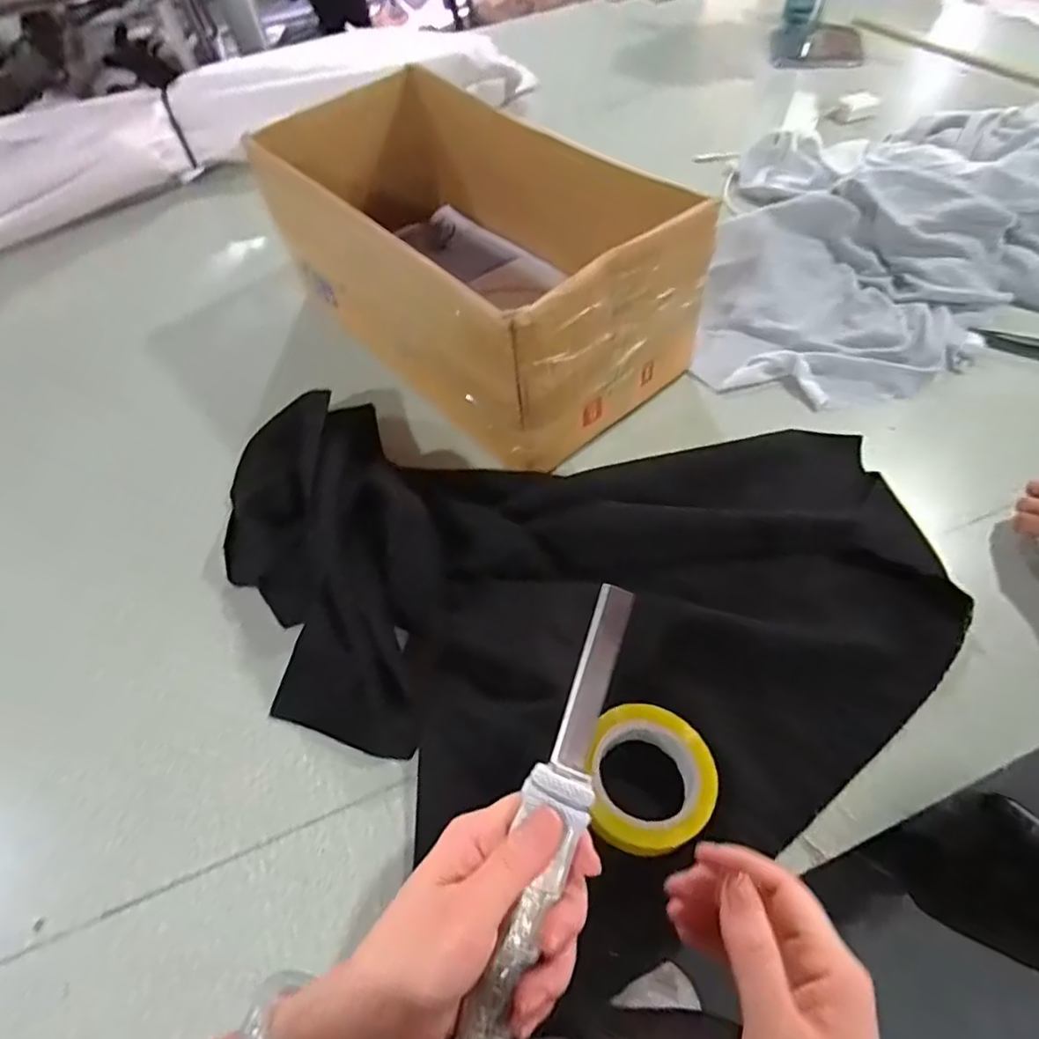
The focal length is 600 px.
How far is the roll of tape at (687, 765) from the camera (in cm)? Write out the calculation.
Edges: (651, 704), (651, 857)
True span ≈ 12.9 cm
Span in the image = 857 − 704 = 153 px
Distance = focal length × true span / span in the image = 600 × 12.9 / 153 = 50.6 cm
